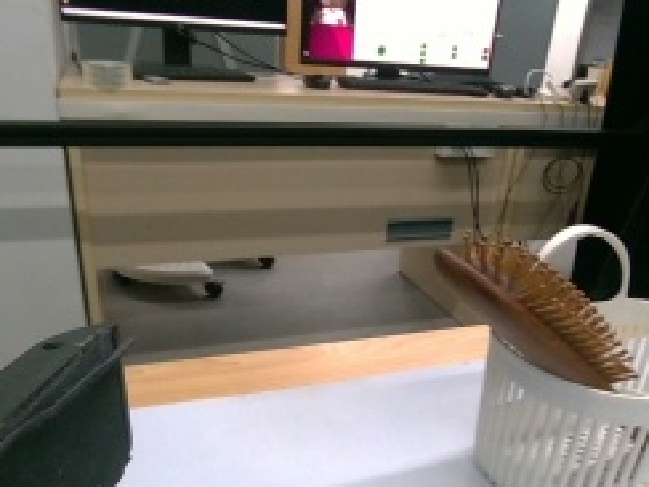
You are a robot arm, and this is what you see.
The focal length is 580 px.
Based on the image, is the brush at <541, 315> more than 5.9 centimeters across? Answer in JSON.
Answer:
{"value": false}
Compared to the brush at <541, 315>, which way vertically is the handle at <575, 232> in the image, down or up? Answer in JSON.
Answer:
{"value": "up"}
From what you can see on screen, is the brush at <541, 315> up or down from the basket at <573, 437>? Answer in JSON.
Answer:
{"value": "up"}
